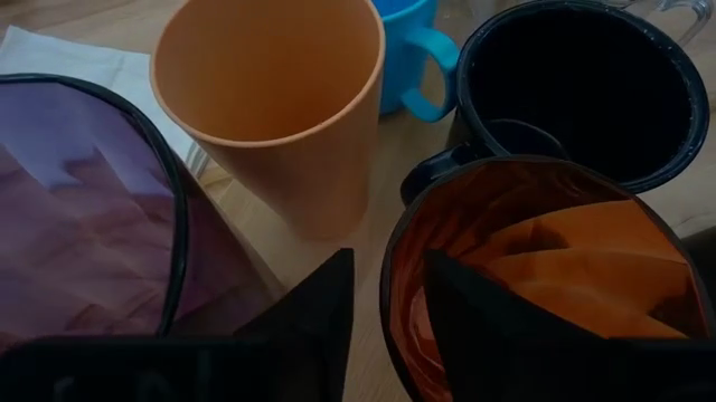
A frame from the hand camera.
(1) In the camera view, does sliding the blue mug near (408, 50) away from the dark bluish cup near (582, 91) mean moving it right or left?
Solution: left
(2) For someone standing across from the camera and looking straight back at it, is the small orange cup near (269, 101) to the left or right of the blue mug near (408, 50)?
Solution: right
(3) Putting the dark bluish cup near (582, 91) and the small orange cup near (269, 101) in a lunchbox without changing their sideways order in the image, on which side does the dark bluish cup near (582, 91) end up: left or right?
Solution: right
